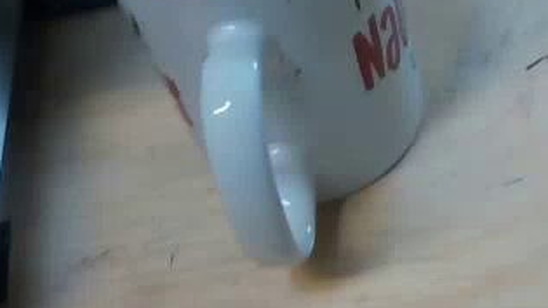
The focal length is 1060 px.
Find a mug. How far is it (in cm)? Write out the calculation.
Position in the image: (329, 84)
Edge pixels: (156, 64), (403, 12)
Span in the image = sqrt((403 - 156)^2 + (64 - 12)^2) = 252 px
Actual span: about 7.5 cm
Distance from the camera = focal length * actual span / span in the image = 1060 * 7.5 / 252 = 31.5 cm
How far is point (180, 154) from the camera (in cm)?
37.7
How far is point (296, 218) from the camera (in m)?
0.317
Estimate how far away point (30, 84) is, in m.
0.413
